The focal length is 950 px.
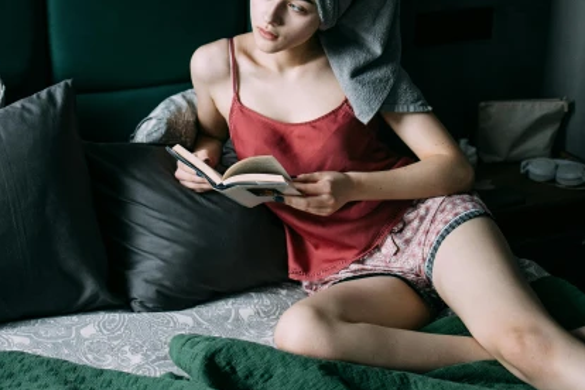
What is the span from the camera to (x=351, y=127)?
2.13 meters

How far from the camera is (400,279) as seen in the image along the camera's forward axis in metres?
2.08

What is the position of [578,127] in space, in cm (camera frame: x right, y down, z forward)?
(95, -22, 323)

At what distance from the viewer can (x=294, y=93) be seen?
85.1 inches

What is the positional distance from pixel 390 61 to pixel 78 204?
756 millimetres

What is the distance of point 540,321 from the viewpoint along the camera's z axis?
179 centimetres

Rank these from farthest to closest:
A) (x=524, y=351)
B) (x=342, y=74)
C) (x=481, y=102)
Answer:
(x=481, y=102)
(x=342, y=74)
(x=524, y=351)

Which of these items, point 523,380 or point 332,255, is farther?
point 332,255

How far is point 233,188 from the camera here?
1917mm

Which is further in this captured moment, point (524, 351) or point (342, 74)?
point (342, 74)

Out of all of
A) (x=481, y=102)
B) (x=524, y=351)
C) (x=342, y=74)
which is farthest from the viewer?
(x=481, y=102)

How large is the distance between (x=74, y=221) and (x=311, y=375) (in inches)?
25.0

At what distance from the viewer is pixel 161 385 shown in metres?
1.59

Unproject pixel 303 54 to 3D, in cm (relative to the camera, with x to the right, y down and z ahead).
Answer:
(2, -32, 218)

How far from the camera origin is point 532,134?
9.91ft

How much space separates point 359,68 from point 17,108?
74 centimetres

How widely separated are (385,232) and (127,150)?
0.60 meters

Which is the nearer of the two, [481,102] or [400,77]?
[400,77]

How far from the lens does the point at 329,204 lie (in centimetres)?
201

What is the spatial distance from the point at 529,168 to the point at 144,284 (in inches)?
53.5

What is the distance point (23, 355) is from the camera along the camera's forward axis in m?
1.67

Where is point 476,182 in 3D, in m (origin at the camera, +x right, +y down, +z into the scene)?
(0.53, -0.03, 2.79)

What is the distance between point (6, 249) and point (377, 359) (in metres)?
0.76
